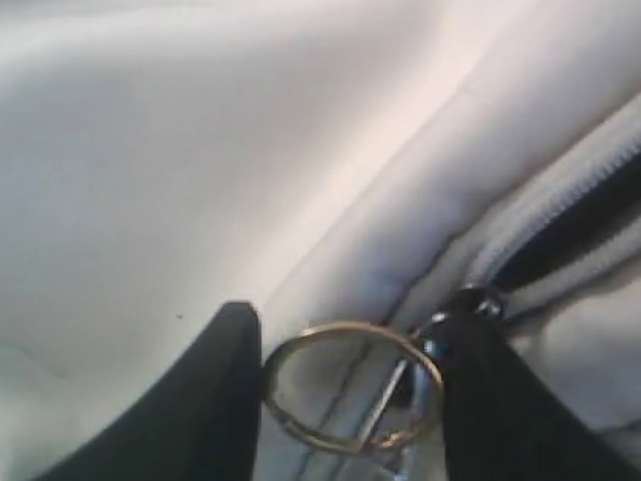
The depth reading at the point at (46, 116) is 19.6 cm.
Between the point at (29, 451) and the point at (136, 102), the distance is 9.1 cm.
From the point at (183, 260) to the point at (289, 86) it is 5.1 cm.
